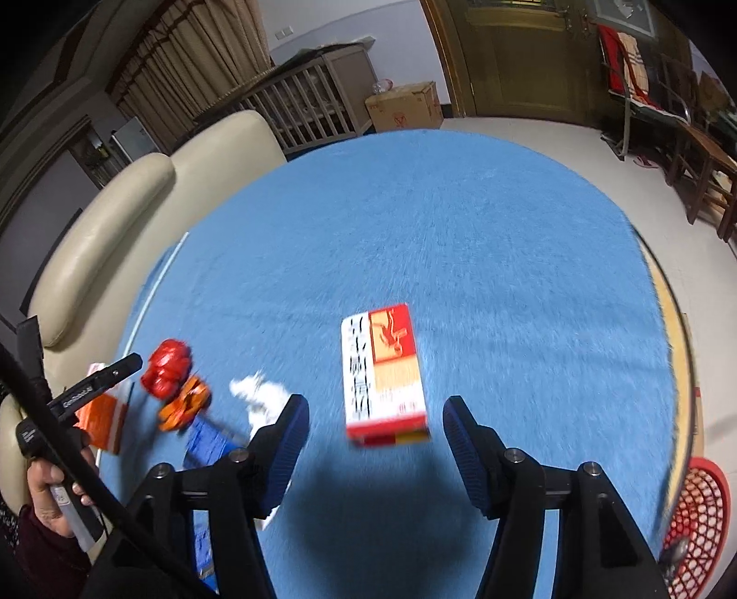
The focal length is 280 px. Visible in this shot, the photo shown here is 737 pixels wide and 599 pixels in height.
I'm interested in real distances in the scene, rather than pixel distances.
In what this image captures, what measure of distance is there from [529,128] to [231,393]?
2318mm

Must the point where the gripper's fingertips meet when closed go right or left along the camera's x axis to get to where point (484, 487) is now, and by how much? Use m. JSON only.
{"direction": "right", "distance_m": 0.031}

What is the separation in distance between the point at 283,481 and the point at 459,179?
352mm

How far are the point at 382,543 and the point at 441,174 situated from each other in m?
0.39

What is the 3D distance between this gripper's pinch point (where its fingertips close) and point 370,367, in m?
0.04

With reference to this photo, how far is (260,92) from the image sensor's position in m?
1.38

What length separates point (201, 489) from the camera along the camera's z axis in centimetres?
6.1

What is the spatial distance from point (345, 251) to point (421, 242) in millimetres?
82

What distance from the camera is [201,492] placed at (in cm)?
6.0

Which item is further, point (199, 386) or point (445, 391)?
point (199, 386)

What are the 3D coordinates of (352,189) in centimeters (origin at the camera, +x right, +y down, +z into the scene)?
(-2.8, -18.9, 36.6)

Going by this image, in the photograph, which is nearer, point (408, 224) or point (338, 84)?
point (408, 224)

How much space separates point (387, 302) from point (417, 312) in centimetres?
2.9

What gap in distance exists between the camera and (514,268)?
0.22m

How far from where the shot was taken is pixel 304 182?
1.433 feet

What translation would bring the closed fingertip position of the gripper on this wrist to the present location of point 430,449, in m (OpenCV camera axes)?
(0.036, 0.045, 0.037)

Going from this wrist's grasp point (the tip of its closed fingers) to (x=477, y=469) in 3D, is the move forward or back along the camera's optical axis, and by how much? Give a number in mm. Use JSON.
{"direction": "back", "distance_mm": 56}

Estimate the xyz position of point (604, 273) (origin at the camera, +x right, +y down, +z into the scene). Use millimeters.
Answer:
(202, -44, 182)

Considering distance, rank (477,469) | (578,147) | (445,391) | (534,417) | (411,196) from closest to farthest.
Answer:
(477,469), (534,417), (445,391), (411,196), (578,147)

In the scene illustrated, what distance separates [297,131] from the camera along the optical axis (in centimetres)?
169.1

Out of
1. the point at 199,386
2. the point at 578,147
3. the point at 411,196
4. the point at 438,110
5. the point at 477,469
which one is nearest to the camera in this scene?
the point at 477,469

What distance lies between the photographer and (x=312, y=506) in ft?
0.55

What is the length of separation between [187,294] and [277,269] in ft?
0.62

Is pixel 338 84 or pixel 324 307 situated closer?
pixel 324 307

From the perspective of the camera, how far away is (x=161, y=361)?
252 mm

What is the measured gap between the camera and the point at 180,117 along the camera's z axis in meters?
2.17

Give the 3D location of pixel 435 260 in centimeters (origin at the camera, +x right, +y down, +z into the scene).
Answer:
(5.7, -5.7, 24.8)
